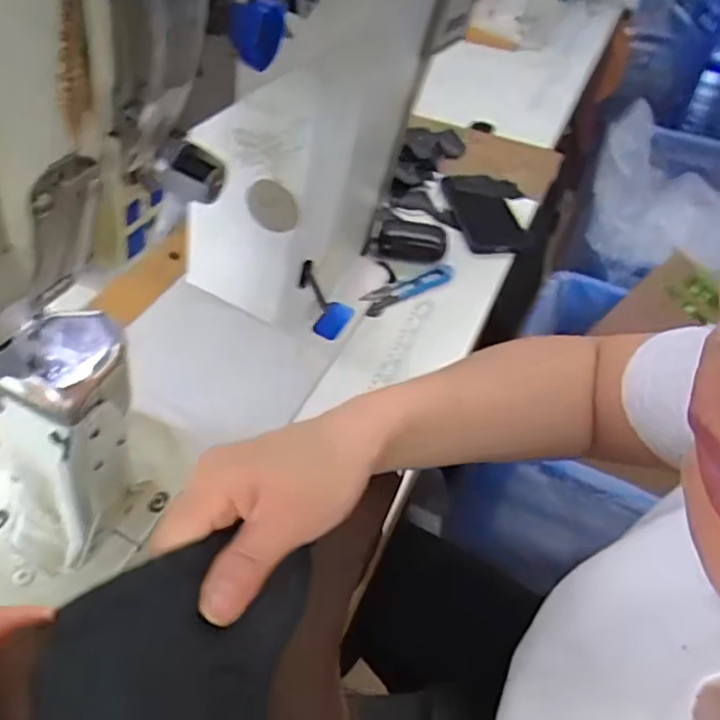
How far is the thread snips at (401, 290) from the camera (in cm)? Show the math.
Endpoints: (366, 311), (453, 269)
Physical span: about 10.8 cm
Span in pixels = sqrt((453 - 366)^2 + (311 - 269)^2) = 97 px
Focal length: about 640 px
Depth = focal length * physical span / span in pixels = 640 * 10.8 / 97 = 71.3 cm
